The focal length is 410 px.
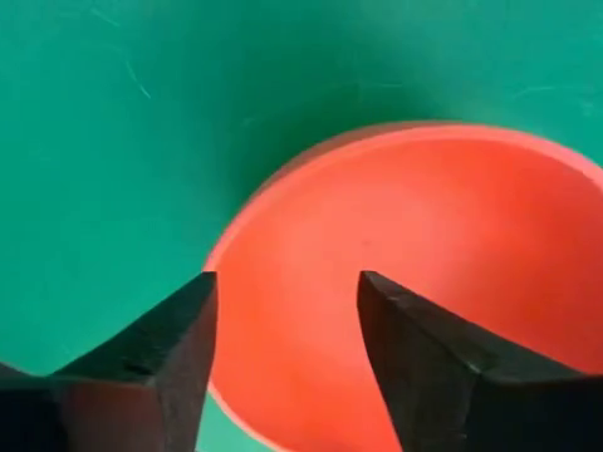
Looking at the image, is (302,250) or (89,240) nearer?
(302,250)

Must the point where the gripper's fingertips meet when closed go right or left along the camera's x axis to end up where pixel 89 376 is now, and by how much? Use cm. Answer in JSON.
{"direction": "left", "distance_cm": 2.9}

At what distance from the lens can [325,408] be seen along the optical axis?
19.6 cm

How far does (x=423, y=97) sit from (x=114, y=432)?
6.81 inches

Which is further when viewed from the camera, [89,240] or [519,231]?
[89,240]

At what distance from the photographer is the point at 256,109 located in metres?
0.181

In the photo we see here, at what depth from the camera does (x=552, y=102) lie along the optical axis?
180 mm

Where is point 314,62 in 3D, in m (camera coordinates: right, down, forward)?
(0.005, -0.068, 0.172)

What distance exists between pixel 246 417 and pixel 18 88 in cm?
18.0

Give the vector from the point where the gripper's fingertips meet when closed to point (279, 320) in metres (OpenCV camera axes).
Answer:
(-0.010, 0.027, 0.085)

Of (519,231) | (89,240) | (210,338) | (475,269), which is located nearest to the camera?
(210,338)

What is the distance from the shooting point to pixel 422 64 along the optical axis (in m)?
0.174

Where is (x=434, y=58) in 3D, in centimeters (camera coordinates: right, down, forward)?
(5.4, -6.9, 17.3)

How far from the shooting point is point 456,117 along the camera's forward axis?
0.184 meters

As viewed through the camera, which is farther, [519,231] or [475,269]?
[475,269]

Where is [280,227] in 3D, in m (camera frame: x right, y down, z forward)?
(-0.010, 0.001, 0.179)

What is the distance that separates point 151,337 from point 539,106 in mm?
182

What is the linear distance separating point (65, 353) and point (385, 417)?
0.659ft

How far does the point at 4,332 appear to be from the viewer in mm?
245

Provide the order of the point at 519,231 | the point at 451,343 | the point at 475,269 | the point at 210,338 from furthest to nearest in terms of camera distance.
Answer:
the point at 475,269, the point at 519,231, the point at 210,338, the point at 451,343

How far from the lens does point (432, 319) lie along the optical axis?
80 millimetres

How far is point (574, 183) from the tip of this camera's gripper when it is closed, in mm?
84

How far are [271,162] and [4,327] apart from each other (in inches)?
8.12

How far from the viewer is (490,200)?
16.4 cm

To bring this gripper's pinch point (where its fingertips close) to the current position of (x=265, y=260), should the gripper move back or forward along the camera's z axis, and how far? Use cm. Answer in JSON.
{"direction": "forward", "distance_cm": 7.2}

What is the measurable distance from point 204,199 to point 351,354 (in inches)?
4.28

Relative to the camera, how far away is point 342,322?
21.2cm
